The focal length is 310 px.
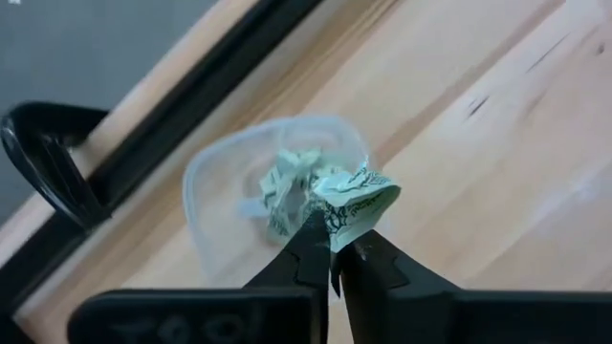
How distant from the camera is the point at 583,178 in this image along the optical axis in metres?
0.178

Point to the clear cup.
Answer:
(212, 187)

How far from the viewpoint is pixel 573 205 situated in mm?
180

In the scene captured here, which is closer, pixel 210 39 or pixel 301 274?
pixel 301 274

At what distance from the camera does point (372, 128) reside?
0.183 metres

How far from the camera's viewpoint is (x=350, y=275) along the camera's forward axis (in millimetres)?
81

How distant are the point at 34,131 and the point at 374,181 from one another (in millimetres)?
180

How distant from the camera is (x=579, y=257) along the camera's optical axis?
182mm

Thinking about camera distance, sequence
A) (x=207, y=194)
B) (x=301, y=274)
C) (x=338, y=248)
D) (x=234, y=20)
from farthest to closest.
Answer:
(x=207, y=194) > (x=234, y=20) > (x=338, y=248) > (x=301, y=274)

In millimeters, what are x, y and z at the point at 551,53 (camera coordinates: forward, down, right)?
(173, -69, 137)

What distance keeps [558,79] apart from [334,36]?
0.130m

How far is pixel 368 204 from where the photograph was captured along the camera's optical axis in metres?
0.097

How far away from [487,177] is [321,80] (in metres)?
0.113

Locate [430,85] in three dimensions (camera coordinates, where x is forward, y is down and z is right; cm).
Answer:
(17.9, -5.2, 7.1)

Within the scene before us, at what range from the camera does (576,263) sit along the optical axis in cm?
18.2

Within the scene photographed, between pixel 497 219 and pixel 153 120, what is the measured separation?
0.208 metres

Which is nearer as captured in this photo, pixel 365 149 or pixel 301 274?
pixel 301 274

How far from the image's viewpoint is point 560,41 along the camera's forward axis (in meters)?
0.172
